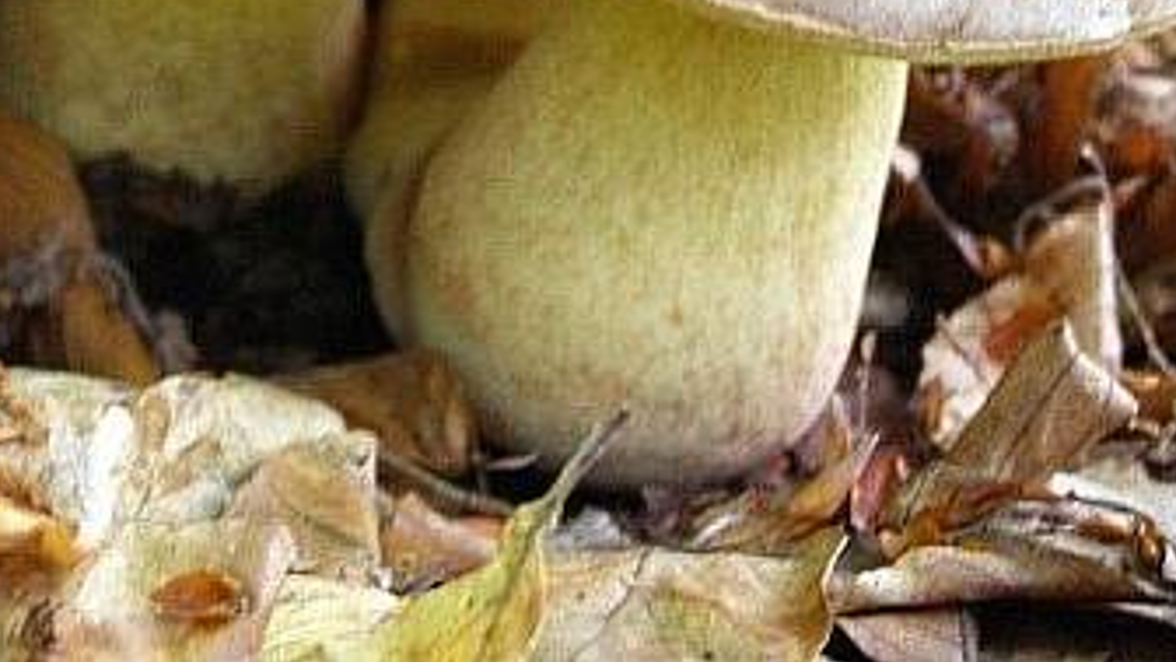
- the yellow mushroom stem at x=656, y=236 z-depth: 37 centimetres.
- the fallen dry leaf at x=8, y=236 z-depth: 40 centimetres.
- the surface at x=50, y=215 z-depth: 40 centimetres.
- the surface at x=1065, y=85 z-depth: 43 centimetres.
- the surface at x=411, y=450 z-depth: 37 centimetres.
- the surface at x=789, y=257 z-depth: 37 centimetres.
